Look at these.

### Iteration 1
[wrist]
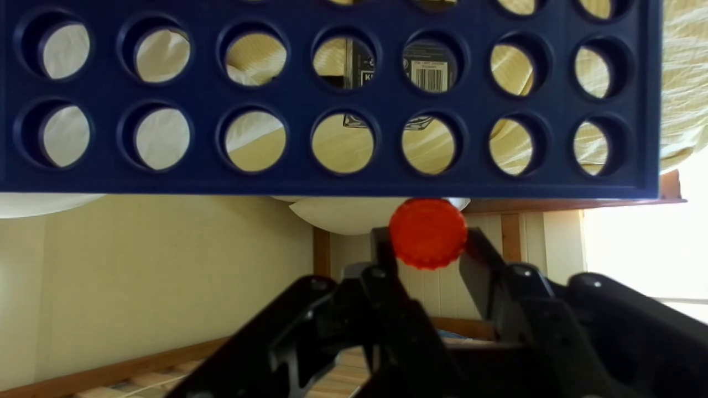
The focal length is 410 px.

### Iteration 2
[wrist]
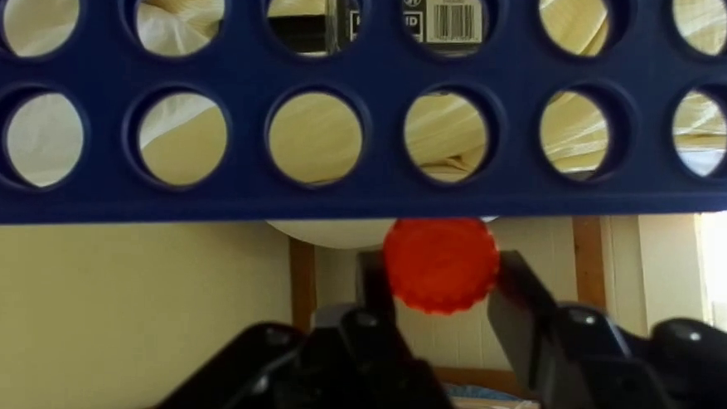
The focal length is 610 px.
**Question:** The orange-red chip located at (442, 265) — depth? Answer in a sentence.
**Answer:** The orange-red chip located at (442, 265) has a depth from the camera of 16.2 centimeters.

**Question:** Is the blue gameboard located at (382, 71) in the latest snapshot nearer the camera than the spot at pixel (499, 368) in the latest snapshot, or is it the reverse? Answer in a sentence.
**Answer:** The nearer to the camera, of the blue gameboard located at (382, 71) in the latest snapshot and the spot at pixel (499, 368) in the latest snapshot, is the blue gameboard located at (382, 71) in the latest snapshot.

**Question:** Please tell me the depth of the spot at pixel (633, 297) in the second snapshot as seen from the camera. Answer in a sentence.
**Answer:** Seen from the camera, the spot at pixel (633, 297) in the second snapshot lies at a depth of 166.5 centimeters.

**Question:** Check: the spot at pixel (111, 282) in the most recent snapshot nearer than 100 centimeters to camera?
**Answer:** no

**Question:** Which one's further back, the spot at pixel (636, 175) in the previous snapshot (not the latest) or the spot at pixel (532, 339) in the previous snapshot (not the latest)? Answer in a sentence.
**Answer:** As for the spot at pixel (636, 175) in the previous snapshot (not the latest) and the spot at pixel (532, 339) in the previous snapshot (not the latest), the farther away is the spot at pixel (636, 175) in the previous snapshot (not the latest).

